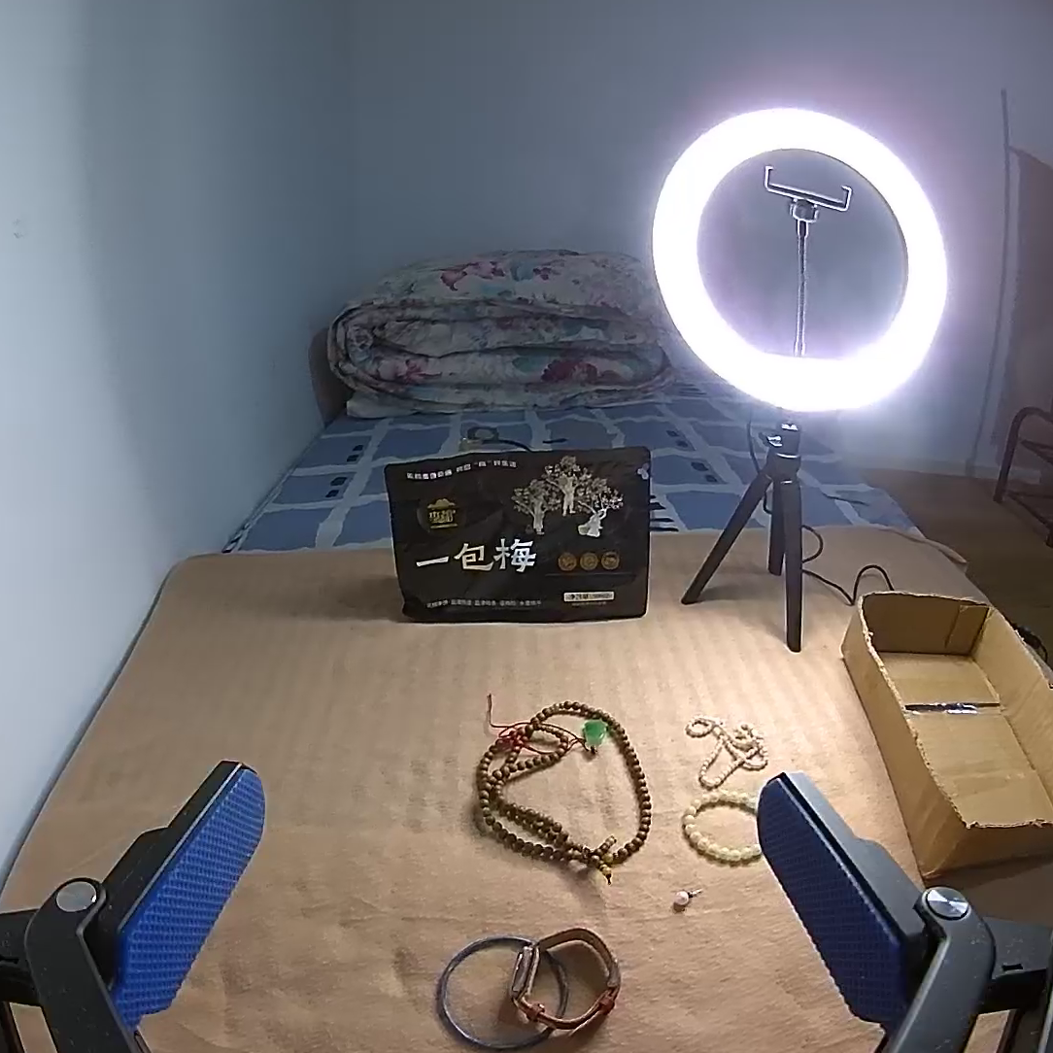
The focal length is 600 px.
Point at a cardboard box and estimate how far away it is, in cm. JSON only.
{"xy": [996, 775], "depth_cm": 34.4}
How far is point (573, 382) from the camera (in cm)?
118.5
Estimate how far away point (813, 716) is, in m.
0.44
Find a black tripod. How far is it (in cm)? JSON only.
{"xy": [780, 472], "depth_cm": 49.0}
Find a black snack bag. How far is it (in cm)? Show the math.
Position in the image: (521, 533)
Edges: (393, 540), (649, 532)
Span in pixels = sqrt((649 - 393)^2 + (540 - 532)^2) = 256 px
True span: about 23.4 cm
Distance = focal length * true span / span in pixels = 600 * 23.4 / 256 = 54.8 cm
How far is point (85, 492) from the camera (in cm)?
46.9
